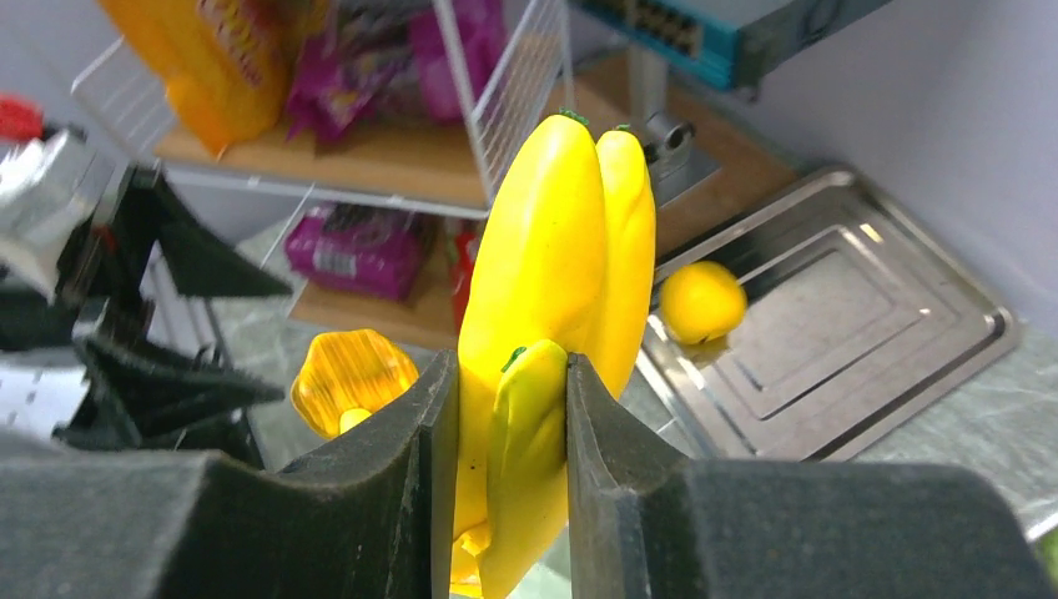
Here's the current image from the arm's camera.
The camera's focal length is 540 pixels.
Suppose the lemon and the bananas were aligned directly in front of the lens, one behind the other. Which would be hidden, the bananas or the lemon?
[A] the bananas
[B] the lemon

[B] the lemon

First claim: the bananas is not nearer the camera than the lemon. Second claim: the lemon is not nearer the camera than the bananas. Which is accurate, the first claim or the second claim?
[A] the first claim
[B] the second claim

[B] the second claim

